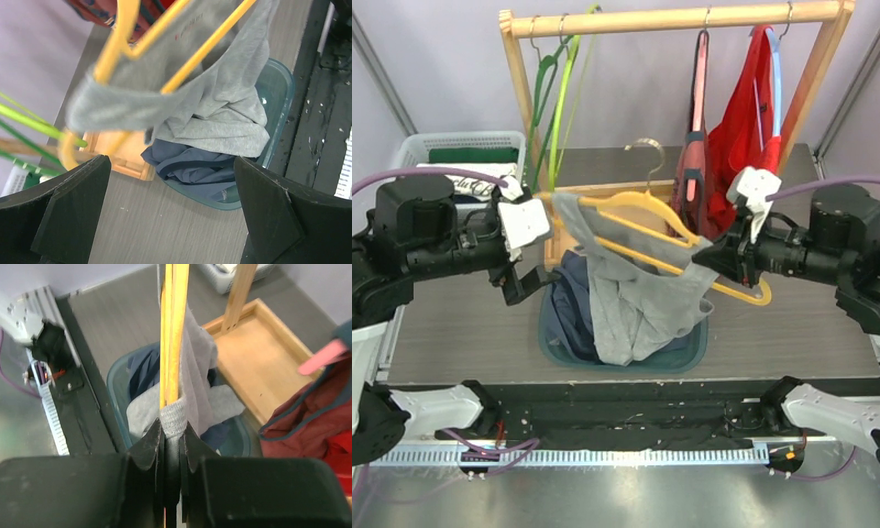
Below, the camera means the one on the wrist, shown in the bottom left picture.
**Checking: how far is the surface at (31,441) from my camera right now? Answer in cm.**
Around 54.8 centimeters

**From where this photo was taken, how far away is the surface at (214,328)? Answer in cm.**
Around 62.9 centimeters

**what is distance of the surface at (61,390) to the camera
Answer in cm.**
Around 59.0 centimeters

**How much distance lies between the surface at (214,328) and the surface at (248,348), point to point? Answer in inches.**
Around 4.5 inches

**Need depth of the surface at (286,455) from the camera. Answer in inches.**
Around 17.4 inches

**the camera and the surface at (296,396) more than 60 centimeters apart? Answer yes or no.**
No

